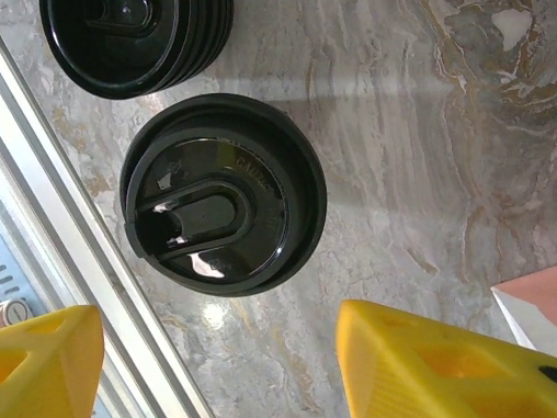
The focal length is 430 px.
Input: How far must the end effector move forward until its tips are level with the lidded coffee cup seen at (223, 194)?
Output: Still 3.0 inches.
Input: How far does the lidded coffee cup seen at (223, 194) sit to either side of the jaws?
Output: For the lidded coffee cup seen at (223, 194): 0.1 inches right.
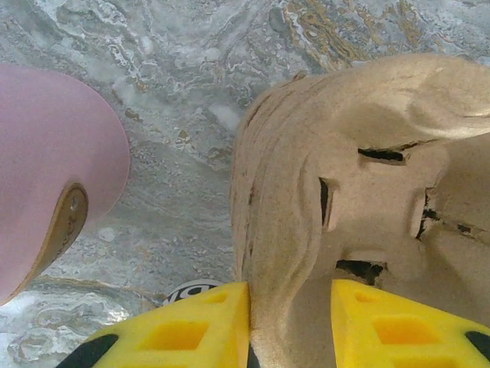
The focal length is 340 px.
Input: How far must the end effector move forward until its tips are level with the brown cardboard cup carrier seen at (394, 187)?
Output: Still 2.0 inches.
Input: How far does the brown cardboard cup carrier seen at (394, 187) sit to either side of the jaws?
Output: For the brown cardboard cup carrier seen at (394, 187): 1.6 inches right.
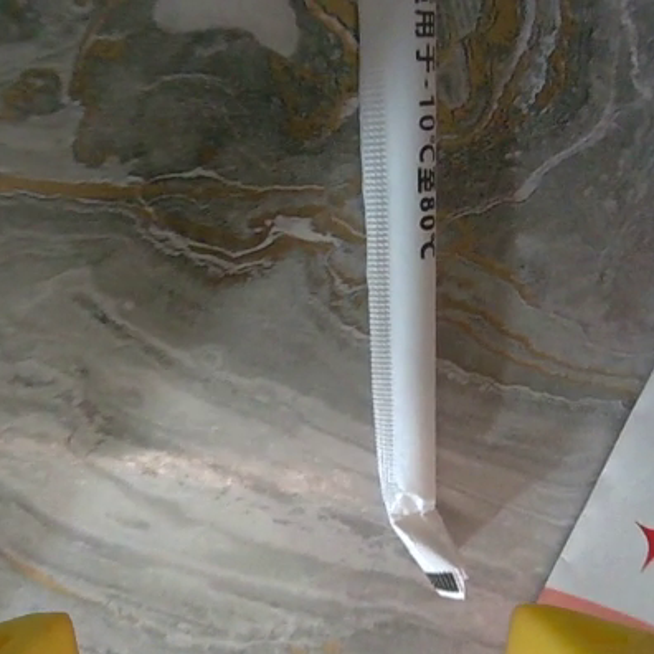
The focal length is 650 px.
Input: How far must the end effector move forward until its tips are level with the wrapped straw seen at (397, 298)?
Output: Still 1.5 inches.
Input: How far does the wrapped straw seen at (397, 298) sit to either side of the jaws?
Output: For the wrapped straw seen at (397, 298): 0.7 inches right.
